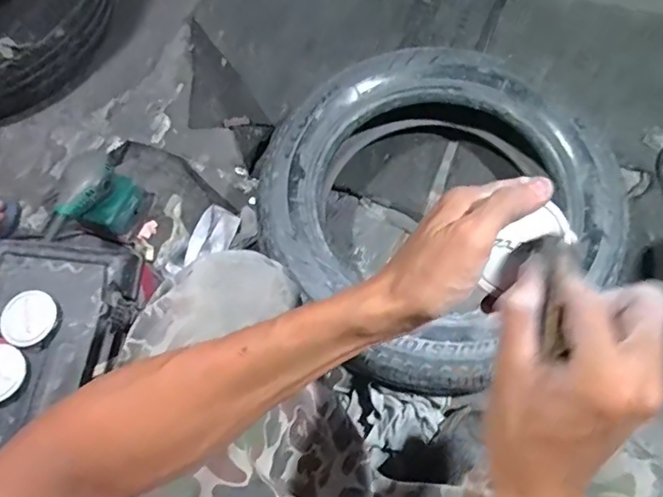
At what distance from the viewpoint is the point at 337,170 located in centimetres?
87.9

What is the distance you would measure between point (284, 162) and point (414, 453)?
473 mm

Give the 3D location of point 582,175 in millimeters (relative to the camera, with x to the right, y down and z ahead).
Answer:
(365, -106, 726)

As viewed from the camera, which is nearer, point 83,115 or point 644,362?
point 644,362

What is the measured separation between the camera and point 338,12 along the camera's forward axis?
1.078 m

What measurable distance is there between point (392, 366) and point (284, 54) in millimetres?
688

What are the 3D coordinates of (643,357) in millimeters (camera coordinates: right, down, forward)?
(157, 55, 250)

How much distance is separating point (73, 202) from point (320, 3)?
660 mm

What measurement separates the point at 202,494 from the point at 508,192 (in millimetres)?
290

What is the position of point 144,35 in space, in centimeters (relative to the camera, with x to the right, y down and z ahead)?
(-40.7, -46.5, 111.0)

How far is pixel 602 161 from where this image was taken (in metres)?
0.731

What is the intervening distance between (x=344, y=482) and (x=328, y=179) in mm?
513

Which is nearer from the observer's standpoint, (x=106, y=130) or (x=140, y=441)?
(x=140, y=441)

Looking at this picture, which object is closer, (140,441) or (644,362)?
(644,362)

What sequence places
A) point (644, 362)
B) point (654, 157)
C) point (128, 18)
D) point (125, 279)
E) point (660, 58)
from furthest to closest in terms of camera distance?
point (128, 18) → point (660, 58) → point (654, 157) → point (125, 279) → point (644, 362)

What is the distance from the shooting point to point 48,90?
102.0 centimetres

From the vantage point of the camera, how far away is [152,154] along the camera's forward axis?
97.7 centimetres

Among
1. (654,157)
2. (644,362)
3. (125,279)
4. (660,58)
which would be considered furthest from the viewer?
(660,58)

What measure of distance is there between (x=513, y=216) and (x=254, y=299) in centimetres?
21.1

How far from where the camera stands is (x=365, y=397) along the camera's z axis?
0.722 metres

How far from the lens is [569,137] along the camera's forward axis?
752 mm

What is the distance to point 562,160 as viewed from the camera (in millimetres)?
749

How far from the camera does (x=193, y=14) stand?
1.115 metres
